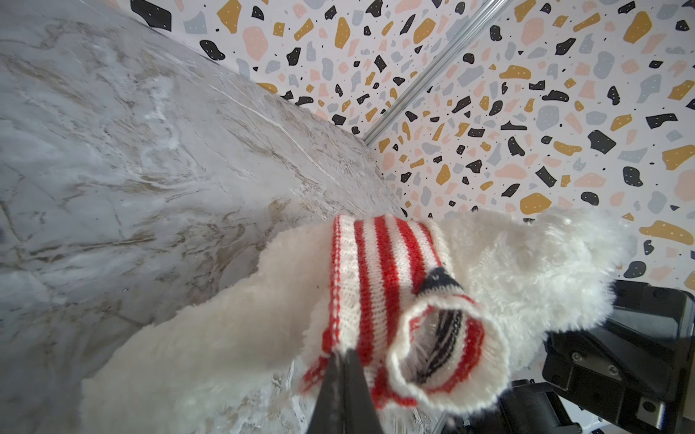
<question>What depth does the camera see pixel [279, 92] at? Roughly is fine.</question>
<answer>64 cm or so.</answer>
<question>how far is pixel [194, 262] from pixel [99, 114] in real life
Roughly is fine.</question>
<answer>Roughly 19 cm.</answer>
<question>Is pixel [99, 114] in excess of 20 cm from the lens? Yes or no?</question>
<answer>Yes</answer>
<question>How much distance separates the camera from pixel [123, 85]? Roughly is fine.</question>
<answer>The depth is 31 cm.</answer>
